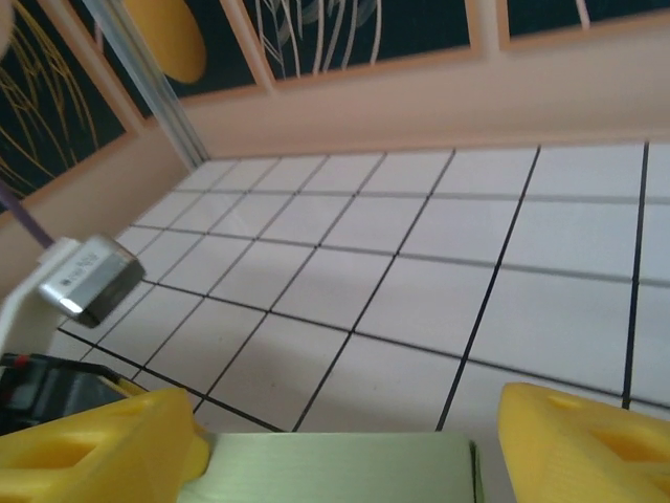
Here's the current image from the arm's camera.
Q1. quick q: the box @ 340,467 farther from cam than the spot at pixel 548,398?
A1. Yes

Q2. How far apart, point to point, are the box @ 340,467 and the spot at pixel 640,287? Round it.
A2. 27 centimeters

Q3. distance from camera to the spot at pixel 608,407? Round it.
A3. 8 centimeters

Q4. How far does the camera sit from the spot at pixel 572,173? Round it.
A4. 42 centimeters

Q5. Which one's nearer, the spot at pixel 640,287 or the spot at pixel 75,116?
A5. The spot at pixel 640,287

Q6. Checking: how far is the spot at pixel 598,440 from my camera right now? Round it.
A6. 7 centimeters

